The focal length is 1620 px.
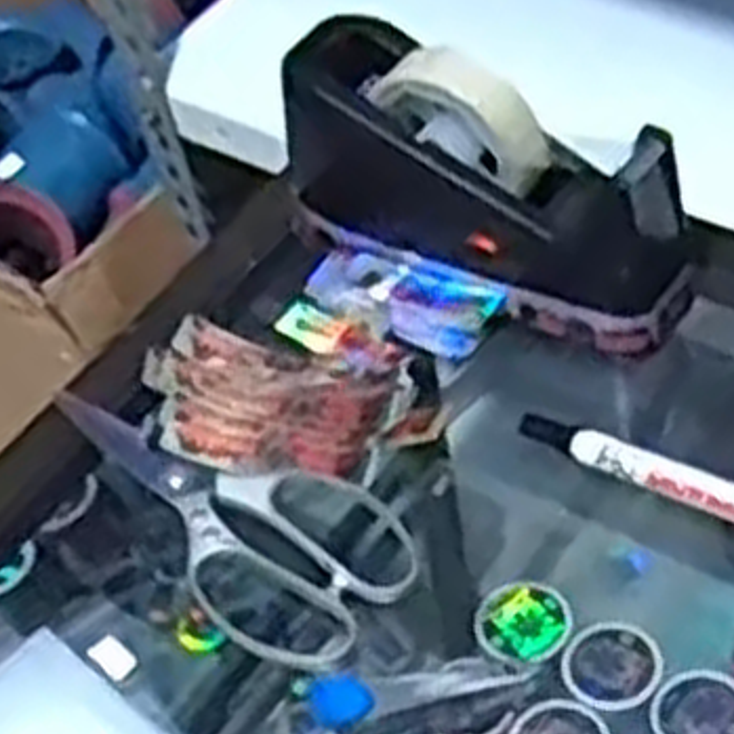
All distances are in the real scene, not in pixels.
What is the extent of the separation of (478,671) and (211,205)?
1.278 feet

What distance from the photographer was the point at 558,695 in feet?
2.885

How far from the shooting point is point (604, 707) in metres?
0.870

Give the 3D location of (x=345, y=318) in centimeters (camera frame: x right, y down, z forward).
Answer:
(-1.0, -2.2, 78.0)

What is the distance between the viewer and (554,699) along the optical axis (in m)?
0.877

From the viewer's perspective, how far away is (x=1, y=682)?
65.4cm

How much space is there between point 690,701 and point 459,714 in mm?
128

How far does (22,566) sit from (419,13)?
0.445 meters

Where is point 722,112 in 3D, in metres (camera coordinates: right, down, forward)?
(0.223, -0.158, 1.018)

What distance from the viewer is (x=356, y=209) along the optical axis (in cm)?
79.1

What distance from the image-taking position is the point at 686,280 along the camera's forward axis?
78.4 cm

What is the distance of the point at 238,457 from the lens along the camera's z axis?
733 mm

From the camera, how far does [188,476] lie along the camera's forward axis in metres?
0.719

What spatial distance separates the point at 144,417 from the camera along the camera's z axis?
0.745 m

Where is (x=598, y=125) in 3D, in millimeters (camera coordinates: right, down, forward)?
(153, -158, 1076)

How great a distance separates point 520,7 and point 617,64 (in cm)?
7.2

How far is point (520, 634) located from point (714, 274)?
253 mm

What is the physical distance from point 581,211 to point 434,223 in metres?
0.083
